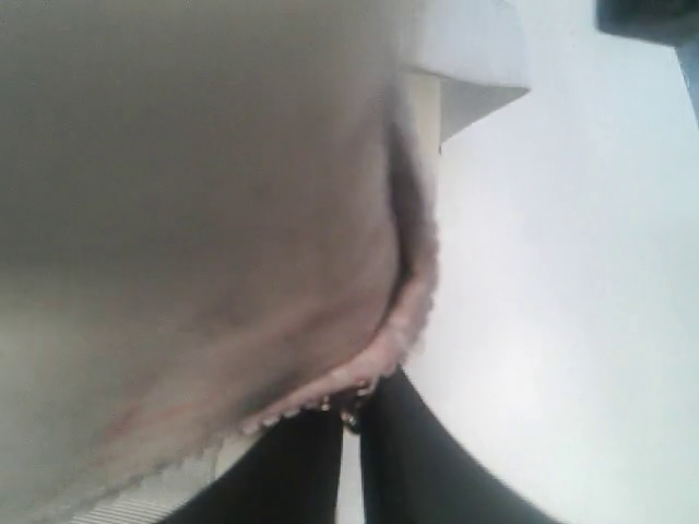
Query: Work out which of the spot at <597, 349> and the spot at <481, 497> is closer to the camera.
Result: The spot at <481, 497>
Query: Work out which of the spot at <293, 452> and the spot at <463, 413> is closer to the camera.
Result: The spot at <293, 452>
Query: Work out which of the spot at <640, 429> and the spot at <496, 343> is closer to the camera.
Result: The spot at <496, 343>
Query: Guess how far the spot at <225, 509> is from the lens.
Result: ~6.1 centimetres
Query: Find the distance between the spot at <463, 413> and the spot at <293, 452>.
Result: ~22.2 centimetres
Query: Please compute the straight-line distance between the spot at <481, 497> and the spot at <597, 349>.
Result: ~31.5 centimetres
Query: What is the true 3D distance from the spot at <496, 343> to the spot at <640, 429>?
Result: ~13.0 centimetres
